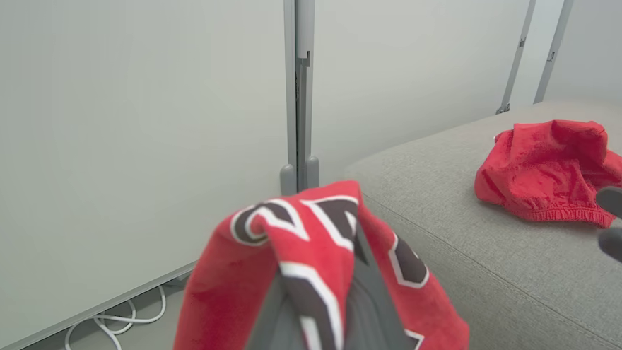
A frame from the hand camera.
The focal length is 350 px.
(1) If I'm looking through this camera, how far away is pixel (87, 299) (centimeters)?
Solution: About 66.2 cm.
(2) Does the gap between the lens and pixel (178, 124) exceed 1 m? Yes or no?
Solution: No.
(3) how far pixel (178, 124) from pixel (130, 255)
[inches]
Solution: About 10.8 in.
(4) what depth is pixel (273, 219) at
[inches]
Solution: About 3.2 in.
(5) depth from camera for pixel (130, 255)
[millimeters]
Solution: About 685 mm.
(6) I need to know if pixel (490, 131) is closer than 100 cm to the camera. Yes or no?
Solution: Yes.
